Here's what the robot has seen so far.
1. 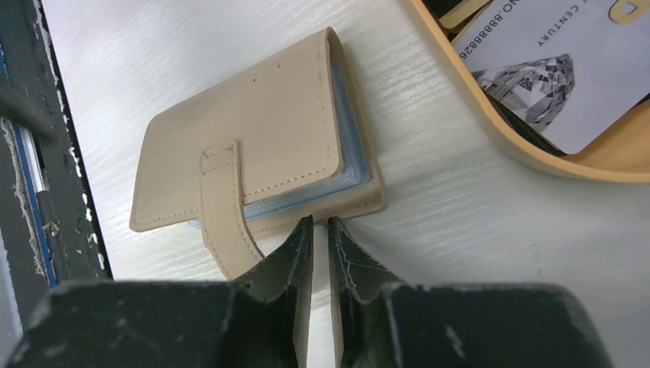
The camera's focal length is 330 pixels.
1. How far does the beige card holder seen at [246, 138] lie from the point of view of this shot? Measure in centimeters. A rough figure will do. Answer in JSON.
{"estimate_cm": 13}
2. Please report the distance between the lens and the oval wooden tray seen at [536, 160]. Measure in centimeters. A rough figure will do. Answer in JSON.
{"estimate_cm": 9}
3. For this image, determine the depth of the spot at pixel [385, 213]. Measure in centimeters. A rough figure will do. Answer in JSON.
{"estimate_cm": 14}
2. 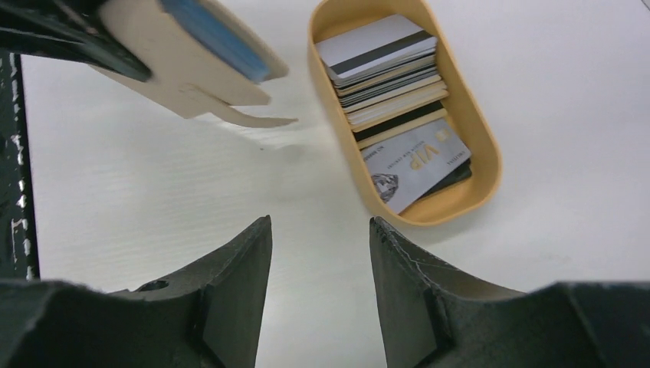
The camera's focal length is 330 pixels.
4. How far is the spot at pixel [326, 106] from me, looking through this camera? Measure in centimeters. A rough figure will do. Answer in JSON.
{"estimate_cm": 27}
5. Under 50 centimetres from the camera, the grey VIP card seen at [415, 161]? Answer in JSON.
{"estimate": true}
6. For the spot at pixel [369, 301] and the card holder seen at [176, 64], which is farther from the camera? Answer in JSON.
{"estimate": "spot at pixel [369, 301]"}
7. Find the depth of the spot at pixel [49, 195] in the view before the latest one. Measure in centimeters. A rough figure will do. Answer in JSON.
{"estimate_cm": 25}
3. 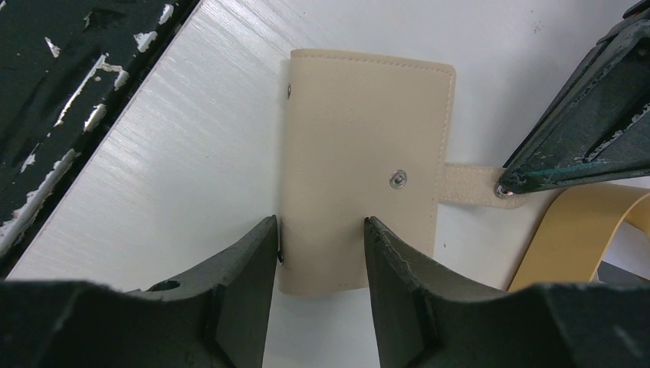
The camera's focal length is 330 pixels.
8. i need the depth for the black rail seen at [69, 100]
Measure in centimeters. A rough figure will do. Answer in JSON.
{"estimate_cm": 12}
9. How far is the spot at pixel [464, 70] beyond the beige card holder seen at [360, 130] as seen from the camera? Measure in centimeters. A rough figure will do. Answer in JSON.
{"estimate_cm": 3}
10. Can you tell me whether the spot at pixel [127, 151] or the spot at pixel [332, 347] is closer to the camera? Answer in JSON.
{"estimate": "spot at pixel [127, 151]"}
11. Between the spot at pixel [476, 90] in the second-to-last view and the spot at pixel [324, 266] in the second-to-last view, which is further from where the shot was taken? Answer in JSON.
{"estimate": "spot at pixel [476, 90] in the second-to-last view"}
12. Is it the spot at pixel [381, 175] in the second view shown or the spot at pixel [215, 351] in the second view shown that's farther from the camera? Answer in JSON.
{"estimate": "spot at pixel [381, 175] in the second view shown"}
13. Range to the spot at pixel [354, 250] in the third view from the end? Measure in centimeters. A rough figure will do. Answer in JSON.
{"estimate_cm": 10}
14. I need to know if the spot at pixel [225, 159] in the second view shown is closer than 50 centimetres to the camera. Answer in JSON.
{"estimate": true}
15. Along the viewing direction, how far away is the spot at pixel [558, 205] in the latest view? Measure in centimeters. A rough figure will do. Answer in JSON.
{"estimate_cm": 21}
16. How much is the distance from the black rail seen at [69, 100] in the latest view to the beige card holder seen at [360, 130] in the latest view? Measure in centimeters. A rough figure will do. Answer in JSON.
{"estimate_cm": 11}
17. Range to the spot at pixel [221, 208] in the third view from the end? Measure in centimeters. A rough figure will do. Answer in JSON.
{"estimate_cm": 12}
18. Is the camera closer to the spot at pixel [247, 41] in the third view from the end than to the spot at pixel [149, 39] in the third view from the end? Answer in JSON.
{"estimate": true}
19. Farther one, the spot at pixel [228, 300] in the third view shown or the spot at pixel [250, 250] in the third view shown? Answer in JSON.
{"estimate": "spot at pixel [250, 250] in the third view shown"}
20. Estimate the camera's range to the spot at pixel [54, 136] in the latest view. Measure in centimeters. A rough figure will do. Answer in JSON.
{"estimate_cm": 12}
